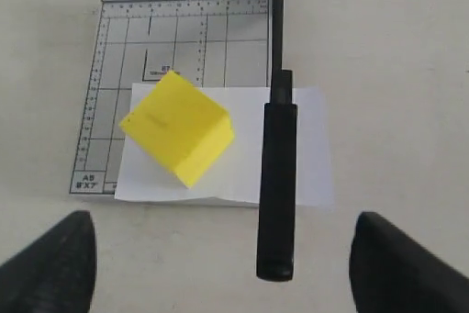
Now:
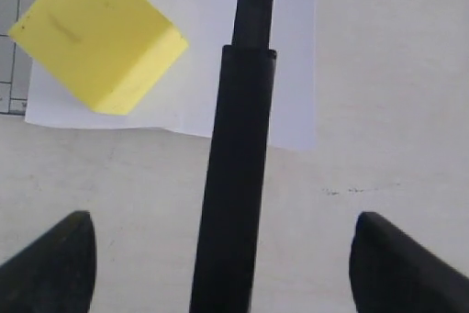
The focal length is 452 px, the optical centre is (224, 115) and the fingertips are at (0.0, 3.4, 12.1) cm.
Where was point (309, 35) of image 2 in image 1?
[323, 125]
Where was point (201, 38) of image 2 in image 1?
[243, 131]
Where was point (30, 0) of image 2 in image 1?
[124, 113]
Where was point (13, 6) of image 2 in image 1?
[110, 119]
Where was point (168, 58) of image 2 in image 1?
[221, 142]
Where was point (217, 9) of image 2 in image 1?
[254, 112]
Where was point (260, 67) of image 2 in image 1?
[289, 114]
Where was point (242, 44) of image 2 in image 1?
[277, 102]
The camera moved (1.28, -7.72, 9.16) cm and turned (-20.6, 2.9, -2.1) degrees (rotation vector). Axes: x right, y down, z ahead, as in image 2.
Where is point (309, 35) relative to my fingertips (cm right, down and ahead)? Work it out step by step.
In image 1: (323, 125)
Lens distortion: small
Corrected for the turn = (323, 125) rotated by (20.6, -2.9, 2.1) degrees = (307, -39)
Disparity in y = -39 - 35 = -74 px
Pixels from centre = -39 - 115 = -154 px
Depth = (focal length * move down - pixels from centre * move ahead) / disparity = (452 * (-7.72) - (-154) * 9.16) / (-74) = (-3489.44 - (-1410.64)) / (-74) = -2078.8 / (-74) = 28.1 cm
Right of the camera = (x - centre x) * depth / focal length = (309 - 224) * 28.1 / 452 = 5.3 cm
Down from the camera = (y - centre y) * depth / focal length = (35 - 115) * 28.1 / 452 = -5.0 cm
Offset = (right, down, depth) - fingertips = (5.3, -5.0, 28.1) - (0.0, 3.4, 12.1) = (5.3, -8.4, 16.0) cm
Would closing now pinch that exact spot? no
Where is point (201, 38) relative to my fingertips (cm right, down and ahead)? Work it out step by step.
In image 1: (243, 131)
Lens distortion: small
Corrected for the turn = (243, 131) rotated by (20.6, -2.9, 2.1) degrees = (223, -37)
Disparity in y = -37 - 38 = -75 px
Pixels from centre = -37 - 115 = -152 px
Depth = (focal length * move down - pixels from centre * move ahead) / disparity = (452 * (-7.72) - (-152) * 9.16) / (-75) = (-3489.44 - (-1392.32)) / (-75) = -2097.12 / (-75) = 28.0 cm
Right of the camera = (x - centre x) * depth / focal length = (201 - 224) * 28.0 / 452 = -1.4 cm
Down from the camera = (y - centre y) * depth / focal length = (38 - 115) * 28.0 / 452 = -4.8 cm
Offset = (right, down, depth) - fingertips = (-1.4, -4.8, 28.0) - (0.0, 3.4, 12.1) = (-1.4, -8.2, 15.9) cm
Would closing now pinch that exact spot? no
